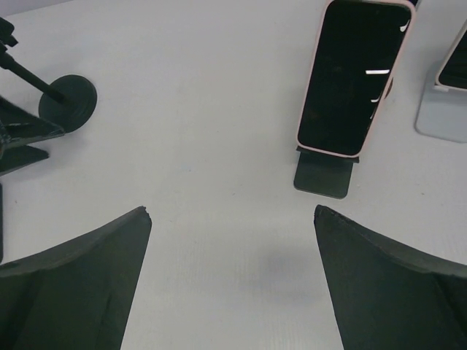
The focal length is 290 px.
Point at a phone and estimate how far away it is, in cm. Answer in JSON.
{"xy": [354, 80], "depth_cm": 26.7}
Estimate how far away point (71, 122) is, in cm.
48.8
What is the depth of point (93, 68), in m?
0.528
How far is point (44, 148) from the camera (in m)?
0.501
